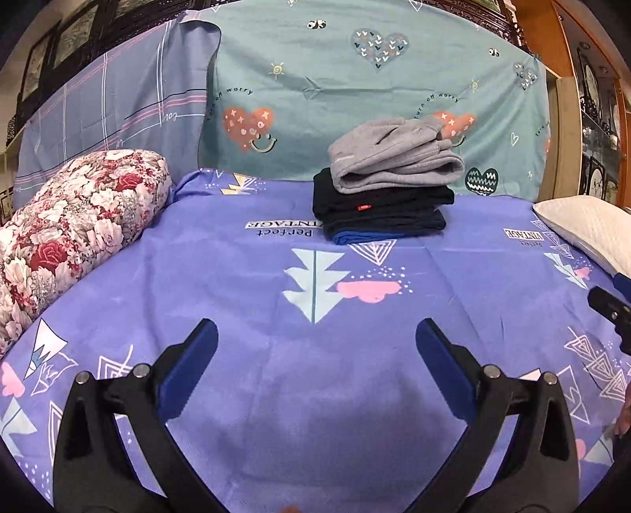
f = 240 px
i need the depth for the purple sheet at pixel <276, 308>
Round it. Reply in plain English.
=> The purple sheet at pixel <276, 308> appears at a camera distance of 29 cm.
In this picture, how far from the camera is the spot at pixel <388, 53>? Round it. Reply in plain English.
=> The spot at pixel <388, 53> sits 47 cm from the camera.
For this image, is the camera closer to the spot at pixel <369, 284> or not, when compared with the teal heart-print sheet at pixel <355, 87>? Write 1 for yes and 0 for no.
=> 1
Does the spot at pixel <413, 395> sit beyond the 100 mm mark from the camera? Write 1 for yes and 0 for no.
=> 1
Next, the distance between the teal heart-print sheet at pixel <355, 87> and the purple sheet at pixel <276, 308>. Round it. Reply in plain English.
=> In the real scene, the teal heart-print sheet at pixel <355, 87> and the purple sheet at pixel <276, 308> are separated by 58 cm, point to point.
